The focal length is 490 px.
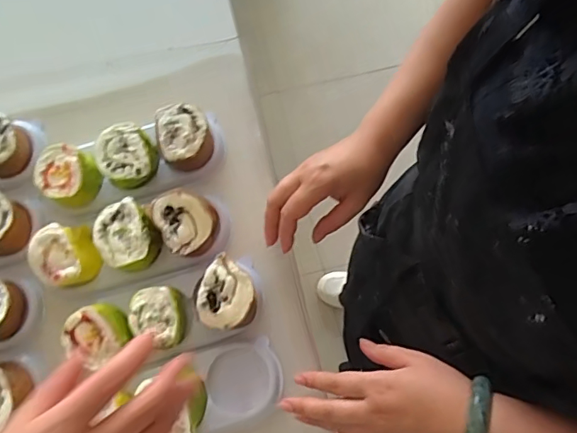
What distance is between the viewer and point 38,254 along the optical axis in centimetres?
48.4

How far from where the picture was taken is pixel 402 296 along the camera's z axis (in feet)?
1.60

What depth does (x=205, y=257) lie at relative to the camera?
0.53m

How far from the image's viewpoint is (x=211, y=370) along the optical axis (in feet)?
1.61

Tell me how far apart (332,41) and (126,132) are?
147.9 centimetres

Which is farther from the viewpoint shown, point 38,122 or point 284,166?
point 284,166

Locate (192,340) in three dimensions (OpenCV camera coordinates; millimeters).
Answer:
(-100, 129, 504)

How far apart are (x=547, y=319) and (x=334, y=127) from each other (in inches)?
56.54

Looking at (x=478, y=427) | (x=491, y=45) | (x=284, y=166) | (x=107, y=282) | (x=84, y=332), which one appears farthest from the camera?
(x=284, y=166)

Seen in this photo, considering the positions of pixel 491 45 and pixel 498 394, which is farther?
pixel 498 394

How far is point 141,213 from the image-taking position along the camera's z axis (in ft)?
1.60

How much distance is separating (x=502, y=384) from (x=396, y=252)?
14.9 cm

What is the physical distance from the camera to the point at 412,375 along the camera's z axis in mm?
421

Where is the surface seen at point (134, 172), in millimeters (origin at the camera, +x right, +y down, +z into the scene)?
(-162, -47, 512)

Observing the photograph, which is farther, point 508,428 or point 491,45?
point 508,428

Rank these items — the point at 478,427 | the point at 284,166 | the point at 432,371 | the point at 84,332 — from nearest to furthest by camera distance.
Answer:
1. the point at 478,427
2. the point at 432,371
3. the point at 84,332
4. the point at 284,166

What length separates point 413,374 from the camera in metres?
0.42

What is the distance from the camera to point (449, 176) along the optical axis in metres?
0.33

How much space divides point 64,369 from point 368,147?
32.5 centimetres

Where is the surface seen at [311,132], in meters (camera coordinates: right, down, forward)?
(0.077, -0.285, 1.656)

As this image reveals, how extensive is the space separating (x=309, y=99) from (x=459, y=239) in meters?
1.35

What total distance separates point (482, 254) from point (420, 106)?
208 millimetres

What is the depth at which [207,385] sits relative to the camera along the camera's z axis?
0.49 metres
